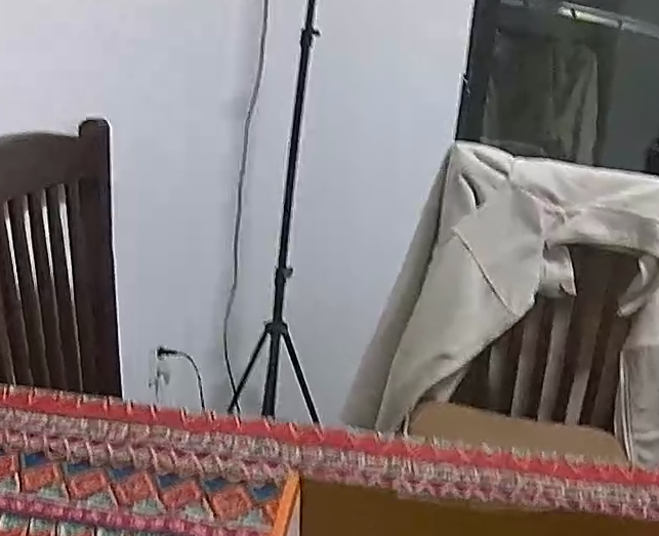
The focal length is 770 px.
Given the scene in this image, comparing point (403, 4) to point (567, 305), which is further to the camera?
point (403, 4)

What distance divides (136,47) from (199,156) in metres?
0.380

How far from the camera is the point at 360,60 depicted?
176.6 cm

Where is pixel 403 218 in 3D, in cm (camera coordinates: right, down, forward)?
(17.6, -12.1, 185.5)

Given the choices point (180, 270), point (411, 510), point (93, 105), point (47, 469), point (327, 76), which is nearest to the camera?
point (411, 510)

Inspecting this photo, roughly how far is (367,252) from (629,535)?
1.462 m

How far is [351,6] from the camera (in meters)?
1.733

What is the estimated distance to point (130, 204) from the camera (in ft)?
4.190

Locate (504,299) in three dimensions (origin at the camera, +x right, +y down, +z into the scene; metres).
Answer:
(0.283, 0.047, 1.227)

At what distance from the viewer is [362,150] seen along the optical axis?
180.6 cm

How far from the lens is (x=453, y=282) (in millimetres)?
1232

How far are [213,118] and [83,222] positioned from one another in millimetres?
609

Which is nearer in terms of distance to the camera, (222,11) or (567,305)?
(567,305)

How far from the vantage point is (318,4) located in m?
1.716

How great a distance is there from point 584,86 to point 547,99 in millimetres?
110

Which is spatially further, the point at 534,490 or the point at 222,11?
the point at 222,11

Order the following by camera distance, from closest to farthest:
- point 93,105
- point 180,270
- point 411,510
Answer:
point 411,510 < point 93,105 < point 180,270

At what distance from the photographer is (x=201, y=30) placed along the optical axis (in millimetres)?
1491

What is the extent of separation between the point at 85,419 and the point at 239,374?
1281 mm

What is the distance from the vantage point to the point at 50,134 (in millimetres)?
946

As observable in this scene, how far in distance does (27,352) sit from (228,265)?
91.3cm

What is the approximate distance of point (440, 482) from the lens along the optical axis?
0.561 m

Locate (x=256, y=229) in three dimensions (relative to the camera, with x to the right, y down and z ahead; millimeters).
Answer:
(-169, -93, 1788)
